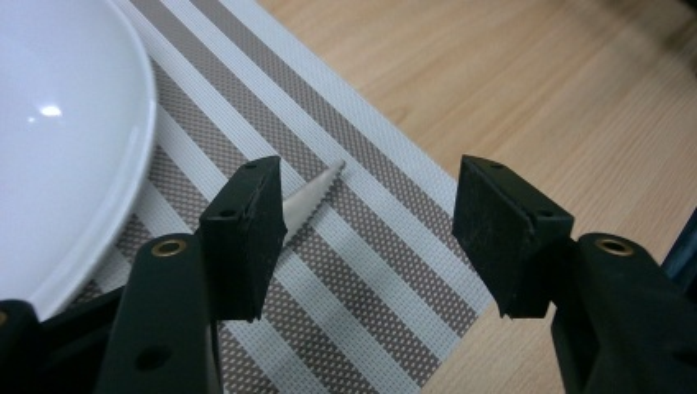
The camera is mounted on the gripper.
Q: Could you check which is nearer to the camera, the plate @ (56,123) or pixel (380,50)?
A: plate @ (56,123)
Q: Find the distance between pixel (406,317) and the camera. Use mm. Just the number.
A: 129
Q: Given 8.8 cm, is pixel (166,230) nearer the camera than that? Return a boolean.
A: False
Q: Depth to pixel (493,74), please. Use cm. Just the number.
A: 18.4
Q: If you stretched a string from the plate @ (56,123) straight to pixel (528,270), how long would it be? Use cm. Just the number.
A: 17.2
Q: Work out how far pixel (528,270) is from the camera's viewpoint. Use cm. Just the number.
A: 7.7
